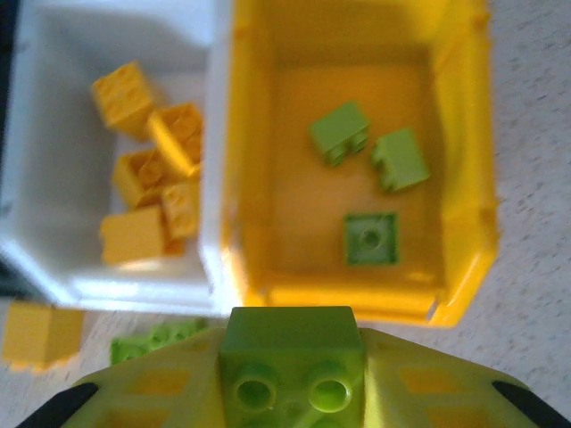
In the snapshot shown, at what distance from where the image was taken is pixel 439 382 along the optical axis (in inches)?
2.74

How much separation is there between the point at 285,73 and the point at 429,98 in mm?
98

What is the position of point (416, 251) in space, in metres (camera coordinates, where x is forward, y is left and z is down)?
(0.221, -0.082, 0.022)

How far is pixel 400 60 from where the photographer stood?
9.04 inches

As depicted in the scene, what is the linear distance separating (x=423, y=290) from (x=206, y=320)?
0.463ft

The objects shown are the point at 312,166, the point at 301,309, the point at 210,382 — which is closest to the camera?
the point at 210,382

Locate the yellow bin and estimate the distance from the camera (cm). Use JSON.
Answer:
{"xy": [464, 223], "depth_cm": 16.6}

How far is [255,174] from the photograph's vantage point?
0.618 ft

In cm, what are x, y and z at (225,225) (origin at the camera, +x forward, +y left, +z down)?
(16.1, 2.8, 0.3)

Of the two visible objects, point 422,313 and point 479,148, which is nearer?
point 479,148

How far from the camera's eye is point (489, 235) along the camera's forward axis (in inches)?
5.81

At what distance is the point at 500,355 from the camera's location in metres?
0.212

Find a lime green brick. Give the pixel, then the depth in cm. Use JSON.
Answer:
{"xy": [287, 334], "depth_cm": 7.9}

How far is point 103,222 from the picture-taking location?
21.9 centimetres

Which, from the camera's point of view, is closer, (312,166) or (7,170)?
(7,170)

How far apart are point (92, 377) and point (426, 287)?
0.161m

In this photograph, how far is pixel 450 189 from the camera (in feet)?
0.609

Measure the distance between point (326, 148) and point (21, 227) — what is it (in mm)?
169

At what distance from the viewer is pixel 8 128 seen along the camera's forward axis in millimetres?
184
